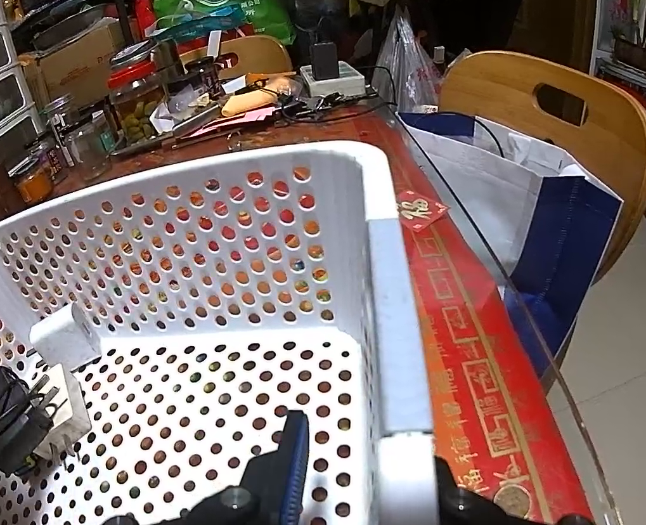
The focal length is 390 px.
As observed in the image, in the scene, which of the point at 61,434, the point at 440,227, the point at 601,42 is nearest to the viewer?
the point at 61,434

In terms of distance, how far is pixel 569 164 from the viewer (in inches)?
17.46

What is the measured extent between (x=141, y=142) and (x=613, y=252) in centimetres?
71.4

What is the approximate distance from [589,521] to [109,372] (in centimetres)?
27.4

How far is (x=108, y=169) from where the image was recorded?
0.580 meters

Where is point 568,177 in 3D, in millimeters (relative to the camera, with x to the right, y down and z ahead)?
(284, -111, 384)

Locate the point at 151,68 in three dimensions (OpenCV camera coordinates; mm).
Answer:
(-289, -339, 556)

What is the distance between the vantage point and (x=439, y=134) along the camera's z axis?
1.896 feet

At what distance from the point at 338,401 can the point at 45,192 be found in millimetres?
660

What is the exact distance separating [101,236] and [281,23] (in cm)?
99.8

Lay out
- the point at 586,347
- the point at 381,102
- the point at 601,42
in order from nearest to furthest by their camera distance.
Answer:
the point at 381,102 → the point at 586,347 → the point at 601,42

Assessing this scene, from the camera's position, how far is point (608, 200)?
1.167ft

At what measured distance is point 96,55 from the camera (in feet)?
2.664

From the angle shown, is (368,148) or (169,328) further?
(169,328)

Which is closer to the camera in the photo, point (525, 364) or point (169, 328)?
point (525, 364)

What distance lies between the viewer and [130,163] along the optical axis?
1.876 feet

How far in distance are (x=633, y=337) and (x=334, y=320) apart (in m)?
1.321

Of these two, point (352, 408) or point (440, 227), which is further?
point (440, 227)

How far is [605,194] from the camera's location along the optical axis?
0.357 meters

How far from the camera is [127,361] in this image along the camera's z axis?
0.239 meters

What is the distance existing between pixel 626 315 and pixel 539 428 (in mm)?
1326

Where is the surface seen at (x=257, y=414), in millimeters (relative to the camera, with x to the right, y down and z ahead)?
(-36, 82, 197)

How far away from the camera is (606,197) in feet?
1.173
